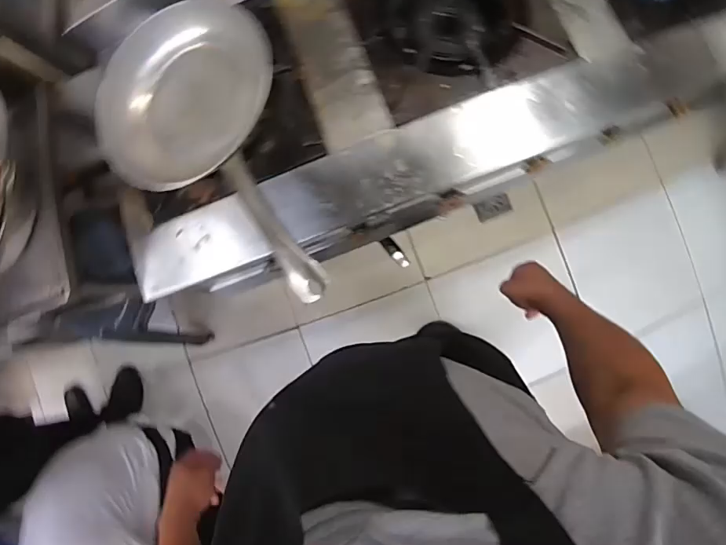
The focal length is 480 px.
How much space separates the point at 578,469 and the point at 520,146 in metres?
0.526

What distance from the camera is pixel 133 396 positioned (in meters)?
1.514

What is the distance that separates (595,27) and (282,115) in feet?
1.636

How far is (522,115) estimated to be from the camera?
63.6cm

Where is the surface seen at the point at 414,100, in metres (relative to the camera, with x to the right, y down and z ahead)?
(0.070, -0.235, 0.630)

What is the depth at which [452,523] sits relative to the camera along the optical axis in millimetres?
213

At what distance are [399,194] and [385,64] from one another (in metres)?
0.217

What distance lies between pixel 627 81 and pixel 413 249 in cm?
84.5

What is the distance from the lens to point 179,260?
0.704 meters

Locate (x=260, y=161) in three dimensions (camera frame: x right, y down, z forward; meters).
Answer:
(-0.151, -0.159, 0.683)

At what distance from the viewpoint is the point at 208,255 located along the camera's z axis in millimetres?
697

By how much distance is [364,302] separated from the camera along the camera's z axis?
1446mm

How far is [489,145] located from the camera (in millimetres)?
648

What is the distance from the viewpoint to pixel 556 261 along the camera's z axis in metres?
1.347

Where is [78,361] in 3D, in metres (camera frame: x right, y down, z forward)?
(-1.057, 0.369, 1.567)

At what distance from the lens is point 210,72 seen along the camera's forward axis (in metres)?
0.695
